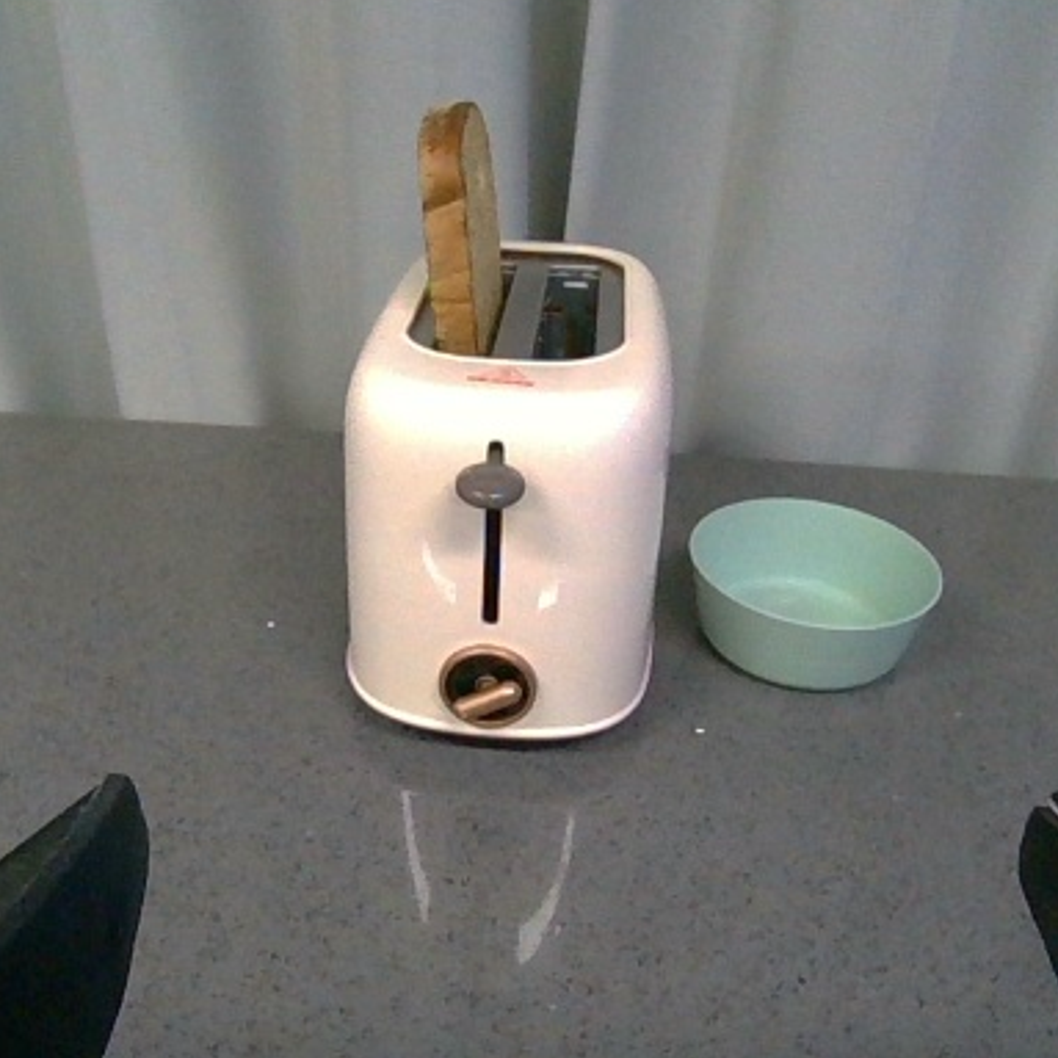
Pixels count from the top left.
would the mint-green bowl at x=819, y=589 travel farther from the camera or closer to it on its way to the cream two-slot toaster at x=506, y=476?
Closer

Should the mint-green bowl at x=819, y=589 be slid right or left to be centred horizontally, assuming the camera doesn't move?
Left

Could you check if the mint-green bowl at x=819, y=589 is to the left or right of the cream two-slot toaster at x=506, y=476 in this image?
Right

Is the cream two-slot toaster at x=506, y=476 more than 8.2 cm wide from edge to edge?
Yep

